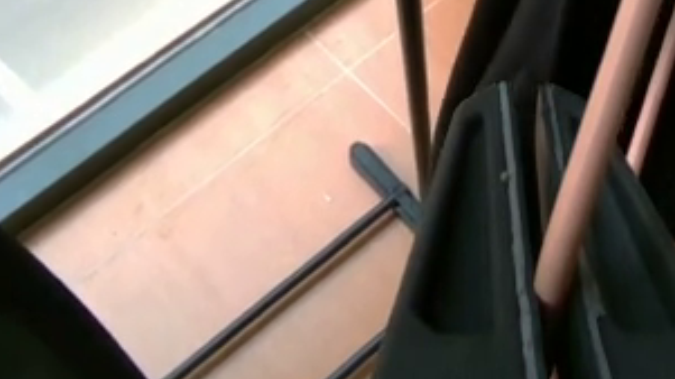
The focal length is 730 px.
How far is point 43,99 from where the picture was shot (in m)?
1.340

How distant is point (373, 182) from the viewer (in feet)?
3.999

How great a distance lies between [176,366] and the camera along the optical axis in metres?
1.147

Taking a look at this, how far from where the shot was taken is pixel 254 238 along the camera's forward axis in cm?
122.4

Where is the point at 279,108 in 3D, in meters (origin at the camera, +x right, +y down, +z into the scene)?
(-0.096, -0.146, 1.316)

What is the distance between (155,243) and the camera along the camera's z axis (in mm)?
1250

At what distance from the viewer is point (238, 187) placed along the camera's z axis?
49.84 inches

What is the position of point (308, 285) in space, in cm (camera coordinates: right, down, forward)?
(-3.9, 14.9, 117.7)

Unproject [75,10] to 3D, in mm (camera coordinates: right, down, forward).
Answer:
(-424, -300, 1274)

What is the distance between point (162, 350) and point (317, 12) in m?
0.655

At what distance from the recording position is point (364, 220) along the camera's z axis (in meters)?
1.191

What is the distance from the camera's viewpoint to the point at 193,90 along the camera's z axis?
1.332m

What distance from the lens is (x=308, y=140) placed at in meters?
1.282
